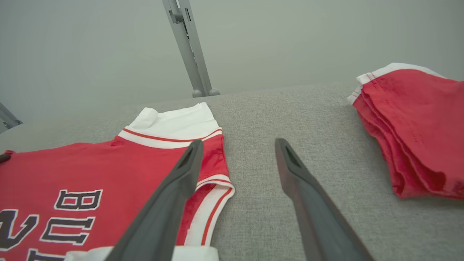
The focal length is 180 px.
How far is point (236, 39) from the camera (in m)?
0.55
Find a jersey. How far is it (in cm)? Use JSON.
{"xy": [90, 166], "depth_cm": 23.6}
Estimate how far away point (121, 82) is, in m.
0.70
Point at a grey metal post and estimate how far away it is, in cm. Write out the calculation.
Position in the image: (188, 47)
Edges: (179, 51), (200, 44)
Apparent span = sqrt((200 - 179)^2 + (51 - 44)^2) = 22 px
Physical span: about 7.6 cm
Distance from the camera = focal length * physical span / apparent span = 180 * 7.6 / 22 = 62.2 cm
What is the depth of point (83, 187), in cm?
20.9
